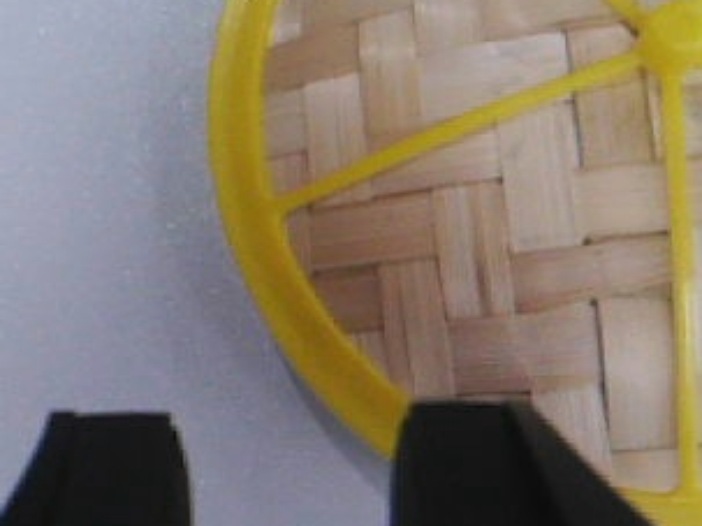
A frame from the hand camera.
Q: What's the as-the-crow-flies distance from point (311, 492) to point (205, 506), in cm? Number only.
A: 2.6
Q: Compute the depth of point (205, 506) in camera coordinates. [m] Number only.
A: 0.283
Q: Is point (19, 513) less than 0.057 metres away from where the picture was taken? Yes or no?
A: no
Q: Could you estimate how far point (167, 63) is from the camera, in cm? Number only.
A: 31.1
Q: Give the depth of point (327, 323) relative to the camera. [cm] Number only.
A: 27.1
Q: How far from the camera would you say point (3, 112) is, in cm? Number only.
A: 31.0
